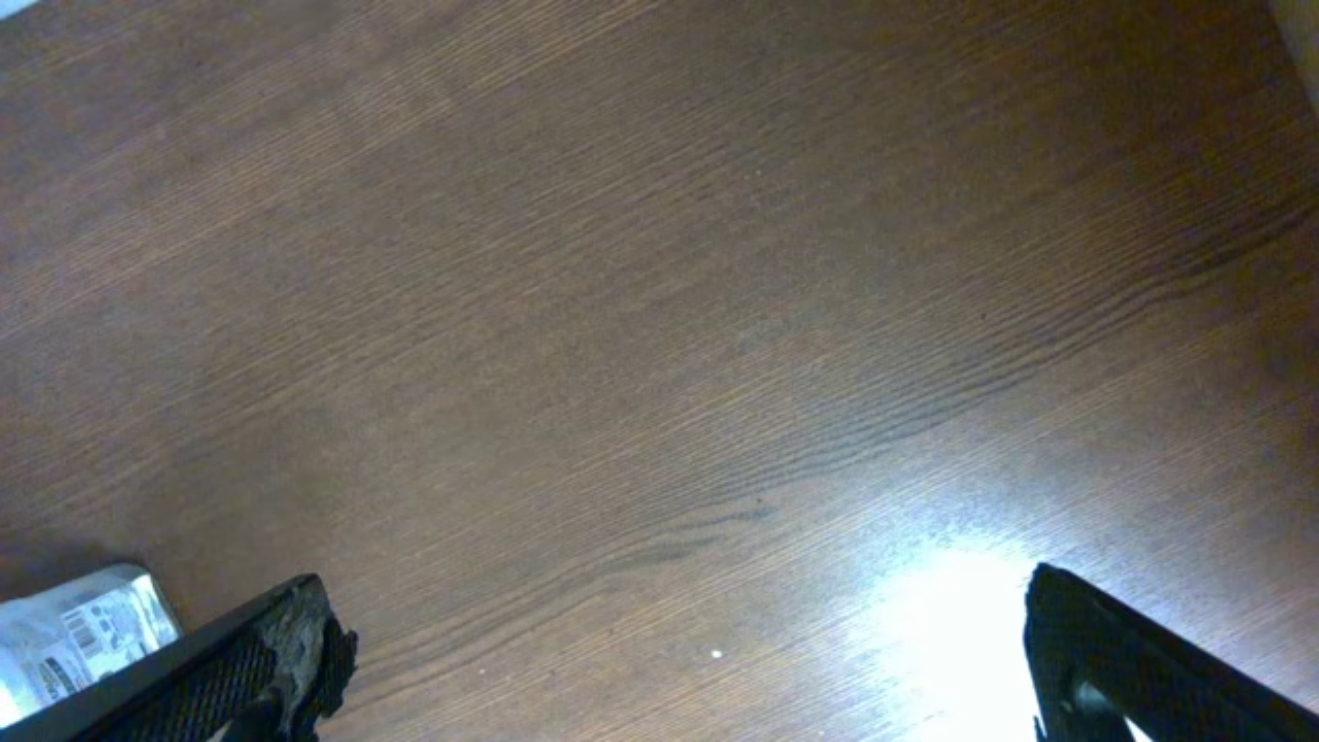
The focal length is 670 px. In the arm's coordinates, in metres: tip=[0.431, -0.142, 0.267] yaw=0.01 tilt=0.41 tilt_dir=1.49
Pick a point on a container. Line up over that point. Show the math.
Container: pixel (79, 629)
Spot straight below the gripper: (637, 422)
Gap right in the picture ~ -0.250 m
Gap up in the picture ~ -0.087 m
Picture right, in the arm's axes = (cos(yaw), sin(yaw)) = (cos(0.01), sin(0.01)) = (1.000, 0.010)
Picture up, in the arm's axes = (-sin(yaw), cos(yaw)) = (-0.010, 1.000)
Move = gap right * picture right + gap up * picture up = -0.250 * (1.000, 0.010) + (-0.087) * (-0.010, 1.000) = (-0.249, -0.089) m
Target = tip + move = (0.431, -0.142) + (-0.249, -0.089) = (0.182, -0.231) m
Distance to move = sqrt((-0.249)**2 + (-0.089)**2) = 0.264 m
Lined up before moving (within 0.02 m)? 0.264 >= 0.02, so no
